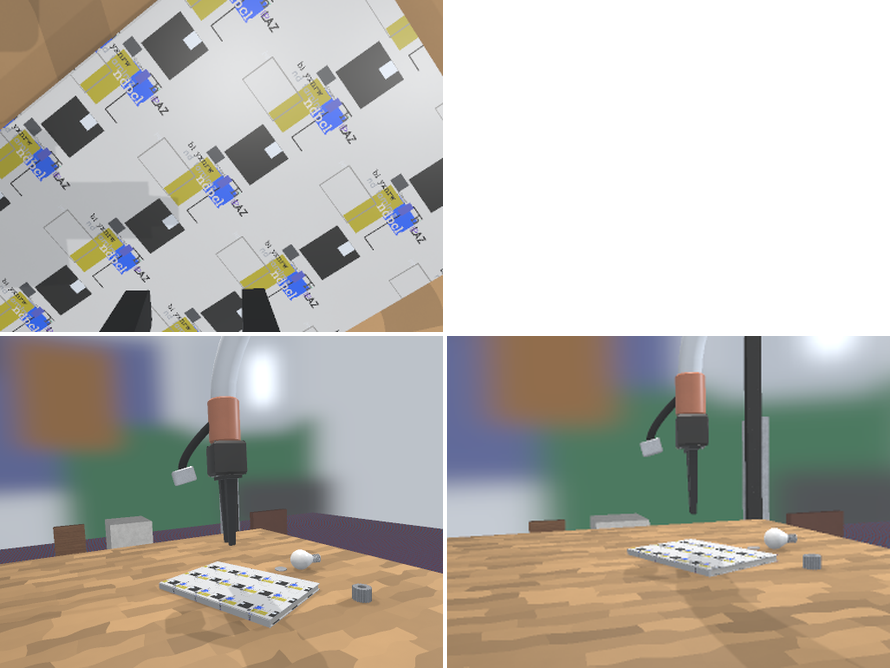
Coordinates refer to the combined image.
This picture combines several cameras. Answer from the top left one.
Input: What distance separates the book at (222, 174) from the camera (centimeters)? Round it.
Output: Approximately 17 centimeters.
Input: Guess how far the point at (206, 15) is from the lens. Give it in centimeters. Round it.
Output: Approximately 16 centimeters.
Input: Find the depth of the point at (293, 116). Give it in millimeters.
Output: Approximately 166 millimeters.
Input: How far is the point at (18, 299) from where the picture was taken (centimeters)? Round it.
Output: Approximately 19 centimeters.
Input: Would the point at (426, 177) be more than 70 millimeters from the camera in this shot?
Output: Yep.
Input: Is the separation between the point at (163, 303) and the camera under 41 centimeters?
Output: Yep.
